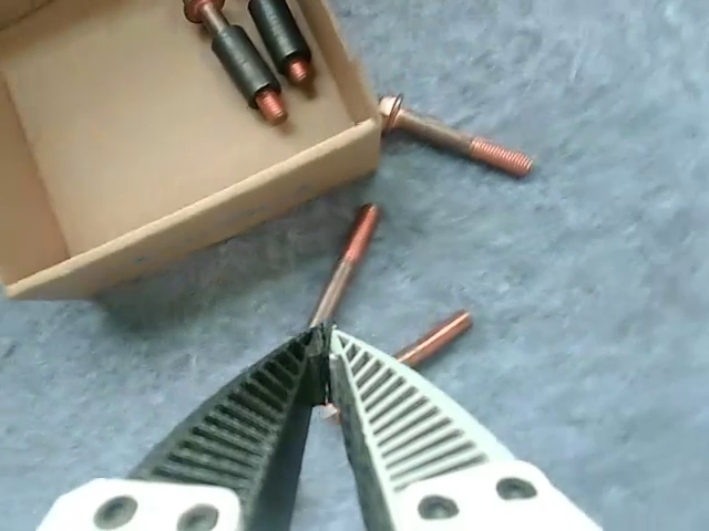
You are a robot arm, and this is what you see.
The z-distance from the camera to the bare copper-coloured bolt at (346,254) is 22.3 centimetres.
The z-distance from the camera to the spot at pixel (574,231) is 22.7 centimetres.
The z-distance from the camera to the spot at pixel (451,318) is 22.2 centimetres.
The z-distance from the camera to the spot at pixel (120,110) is 24.4 centimetres.
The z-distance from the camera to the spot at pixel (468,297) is 22.6 centimetres.
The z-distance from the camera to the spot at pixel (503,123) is 23.4 centimetres.
